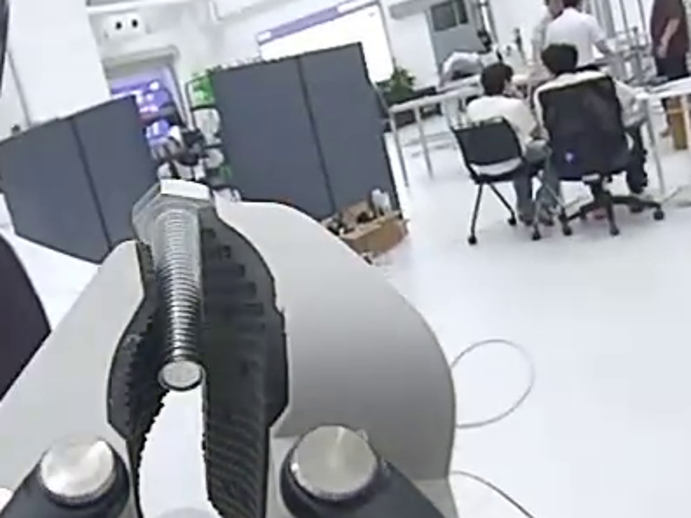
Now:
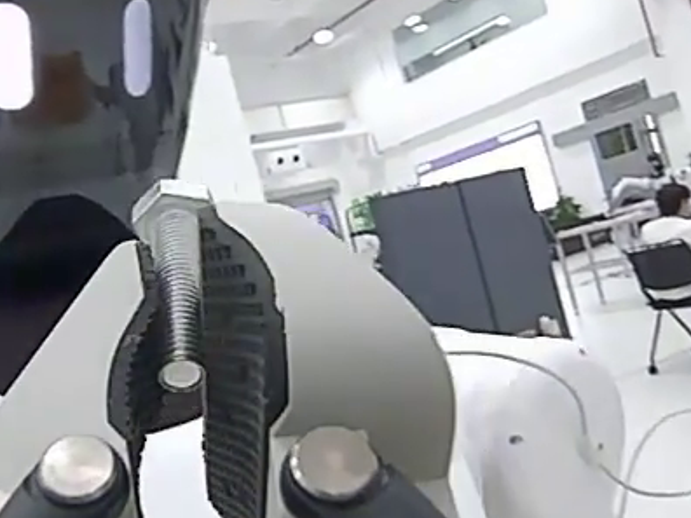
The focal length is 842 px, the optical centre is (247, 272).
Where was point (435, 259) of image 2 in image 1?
[274, 135]
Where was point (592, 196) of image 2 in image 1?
[424, 68]
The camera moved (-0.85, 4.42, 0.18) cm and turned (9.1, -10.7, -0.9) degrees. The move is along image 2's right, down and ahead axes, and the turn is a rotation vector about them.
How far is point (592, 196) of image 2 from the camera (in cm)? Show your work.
Same point in image 1: (424, 68)
Lens distortion: too large to triangulate
Estimated depth ≈ 639.7 cm
